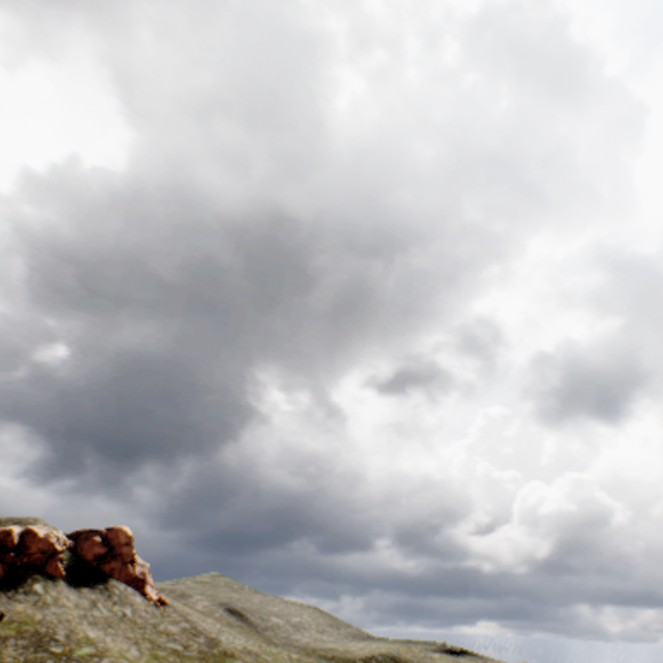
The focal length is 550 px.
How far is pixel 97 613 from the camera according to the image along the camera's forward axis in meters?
65.6

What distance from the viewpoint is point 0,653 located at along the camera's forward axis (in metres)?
52.7

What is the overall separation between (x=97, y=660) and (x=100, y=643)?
11.5 feet

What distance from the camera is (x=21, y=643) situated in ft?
180

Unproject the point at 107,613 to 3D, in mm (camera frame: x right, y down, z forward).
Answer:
(-25149, 33641, 66466)

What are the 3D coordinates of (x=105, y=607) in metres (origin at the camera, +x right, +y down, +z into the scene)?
(-25.66, 33.26, 67.41)

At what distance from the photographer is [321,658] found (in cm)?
7454

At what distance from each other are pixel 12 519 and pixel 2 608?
53.8 ft

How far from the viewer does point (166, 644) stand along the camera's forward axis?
209ft

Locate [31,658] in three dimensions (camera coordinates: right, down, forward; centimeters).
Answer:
(-2667, 3060, 5305)

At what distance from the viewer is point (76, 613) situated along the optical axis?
6368 cm

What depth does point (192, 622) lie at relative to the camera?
71703mm

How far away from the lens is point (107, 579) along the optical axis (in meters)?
72.3

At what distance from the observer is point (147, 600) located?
7279 cm
